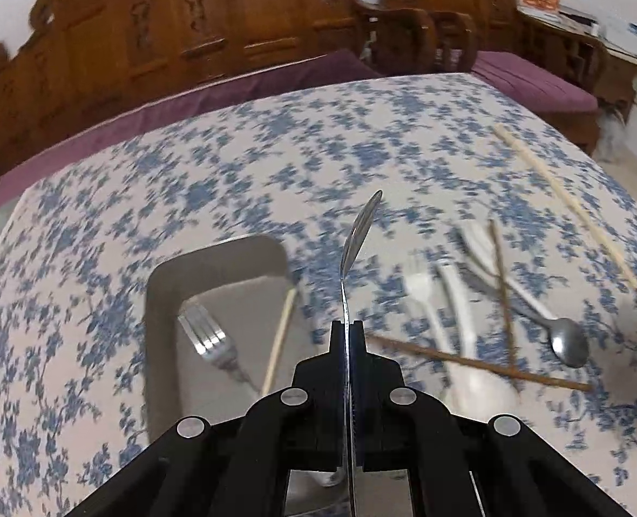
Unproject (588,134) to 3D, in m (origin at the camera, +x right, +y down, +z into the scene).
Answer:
(1.003, -0.467, 0.874)

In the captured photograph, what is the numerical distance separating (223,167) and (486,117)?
0.439m

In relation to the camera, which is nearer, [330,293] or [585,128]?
[330,293]

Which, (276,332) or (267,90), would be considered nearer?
(276,332)

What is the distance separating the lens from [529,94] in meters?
0.759

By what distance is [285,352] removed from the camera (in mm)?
258

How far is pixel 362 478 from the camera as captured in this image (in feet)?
0.621

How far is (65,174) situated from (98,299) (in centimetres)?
40.6

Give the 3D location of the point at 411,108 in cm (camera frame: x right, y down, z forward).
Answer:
(15.5, -25.6, 51.0)

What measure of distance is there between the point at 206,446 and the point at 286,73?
3.735 feet

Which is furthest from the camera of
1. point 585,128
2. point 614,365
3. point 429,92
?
point 585,128

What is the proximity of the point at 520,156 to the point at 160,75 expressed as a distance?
1195 mm

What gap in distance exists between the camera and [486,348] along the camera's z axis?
23.8 cm

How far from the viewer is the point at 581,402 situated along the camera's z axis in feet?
0.617

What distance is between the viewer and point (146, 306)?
236mm

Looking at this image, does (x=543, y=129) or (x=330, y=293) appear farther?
(x=543, y=129)

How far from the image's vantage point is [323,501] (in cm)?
18.1

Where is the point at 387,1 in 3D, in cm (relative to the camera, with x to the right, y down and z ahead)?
(24.9, -102.0, 100.6)

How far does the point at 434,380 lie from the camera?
229 millimetres

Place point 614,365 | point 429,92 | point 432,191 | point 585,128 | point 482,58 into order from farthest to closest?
point 482,58, point 585,128, point 429,92, point 432,191, point 614,365

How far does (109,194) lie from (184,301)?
0.291m

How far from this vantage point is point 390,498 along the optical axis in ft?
0.580

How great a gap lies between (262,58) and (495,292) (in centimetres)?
115.7
